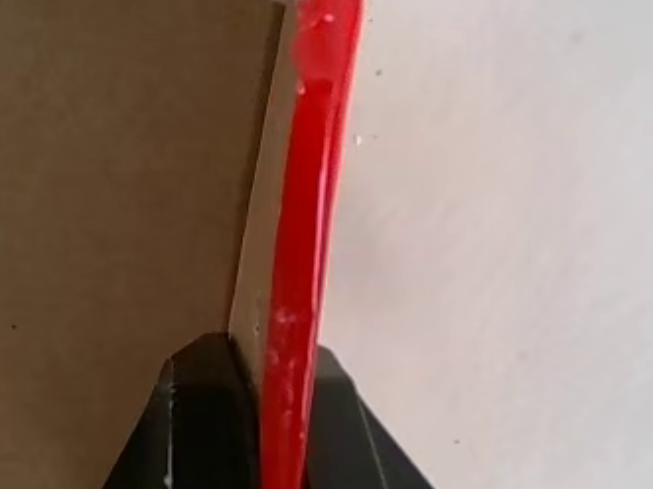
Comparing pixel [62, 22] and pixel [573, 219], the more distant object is pixel [573, 219].
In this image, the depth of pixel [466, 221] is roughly 15.2 cm.
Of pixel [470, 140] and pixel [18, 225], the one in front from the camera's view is pixel [18, 225].
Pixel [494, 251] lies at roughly 15.2 cm from the camera.
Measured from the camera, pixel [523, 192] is 15.3 cm away.
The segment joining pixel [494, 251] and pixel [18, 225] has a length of 8.6 cm.
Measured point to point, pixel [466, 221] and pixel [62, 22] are 8.0 cm apart.
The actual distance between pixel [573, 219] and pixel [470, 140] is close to 2.4 cm.
